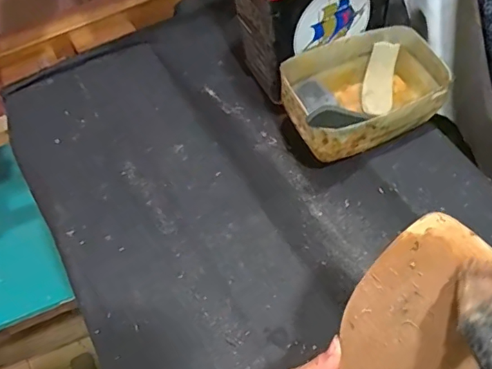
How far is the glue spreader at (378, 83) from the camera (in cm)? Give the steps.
Endpoints: (384, 41), (374, 116)
Actual size ≈ 9.6 cm
Size in the image = √((384 - 374)² + (116 - 41)²) = 76 px
Focal length ≈ 490 px
Depth = focal length · actual size / size in the image = 490 · 9.6 / 76 = 61.9 cm
